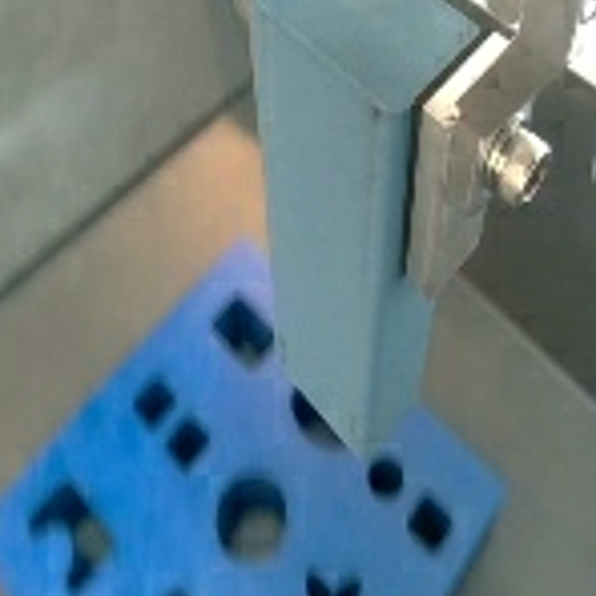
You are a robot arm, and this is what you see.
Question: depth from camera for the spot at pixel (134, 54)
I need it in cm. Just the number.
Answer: 56.7

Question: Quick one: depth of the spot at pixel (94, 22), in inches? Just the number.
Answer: 21.5

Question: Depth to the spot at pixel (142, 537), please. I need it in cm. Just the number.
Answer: 36.7

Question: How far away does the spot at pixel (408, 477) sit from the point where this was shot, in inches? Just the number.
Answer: 14.8

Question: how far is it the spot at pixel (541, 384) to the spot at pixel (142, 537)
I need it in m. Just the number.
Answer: 0.289

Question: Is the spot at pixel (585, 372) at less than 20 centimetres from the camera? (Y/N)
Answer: N

